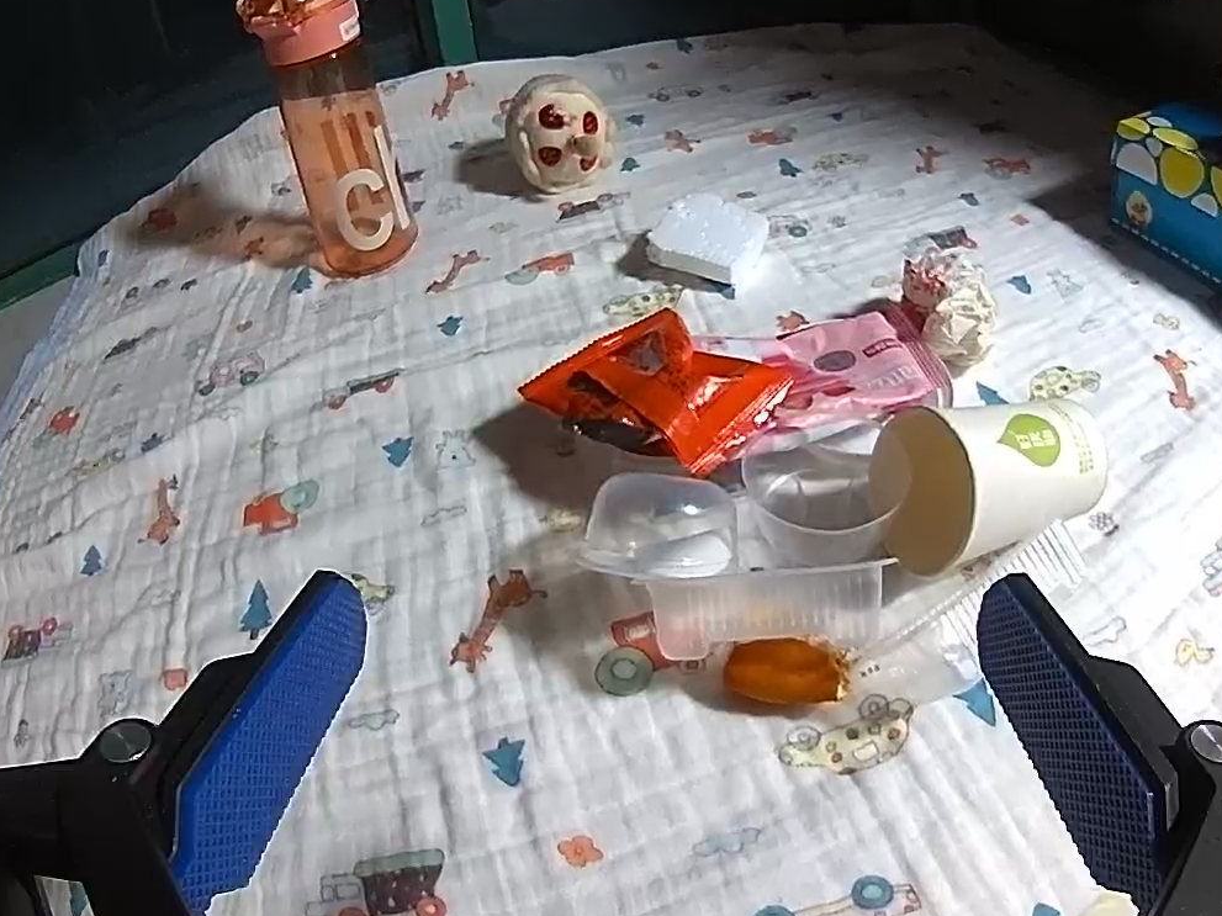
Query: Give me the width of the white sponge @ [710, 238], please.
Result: 6.4 centimetres
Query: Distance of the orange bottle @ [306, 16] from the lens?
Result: 38.4 centimetres
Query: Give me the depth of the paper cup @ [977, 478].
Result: 24.1 centimetres
